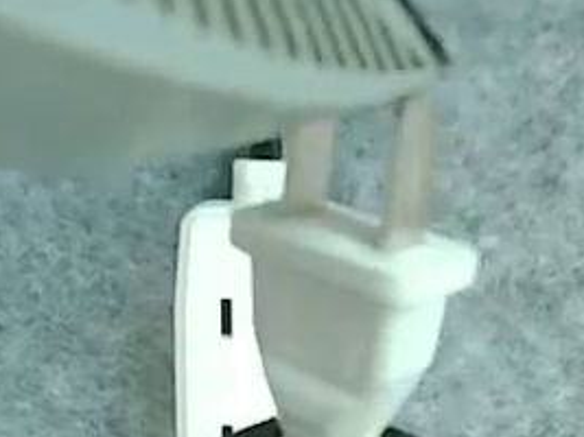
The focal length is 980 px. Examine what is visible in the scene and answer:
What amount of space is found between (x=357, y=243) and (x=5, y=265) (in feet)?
0.33

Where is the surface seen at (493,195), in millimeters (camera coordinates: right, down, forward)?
(36, -4, 176)

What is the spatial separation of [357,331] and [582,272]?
3.58 inches

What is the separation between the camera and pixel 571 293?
17.8 cm

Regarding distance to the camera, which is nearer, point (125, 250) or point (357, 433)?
point (357, 433)

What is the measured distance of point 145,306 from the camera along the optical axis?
0.595 feet

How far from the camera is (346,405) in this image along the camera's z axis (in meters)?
0.11

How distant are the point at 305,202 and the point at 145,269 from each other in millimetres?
82

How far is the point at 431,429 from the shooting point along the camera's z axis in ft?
0.60

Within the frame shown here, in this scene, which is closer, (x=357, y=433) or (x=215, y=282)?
(x=357, y=433)

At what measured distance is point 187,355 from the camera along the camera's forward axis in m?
0.17

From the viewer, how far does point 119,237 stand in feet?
0.59

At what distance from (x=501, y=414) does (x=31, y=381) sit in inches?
3.41

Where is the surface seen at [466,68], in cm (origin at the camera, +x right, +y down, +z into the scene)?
(3.1, -2.6, 17.2)

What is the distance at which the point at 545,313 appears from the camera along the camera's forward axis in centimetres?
17.9

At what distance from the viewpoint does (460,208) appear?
17.6 cm
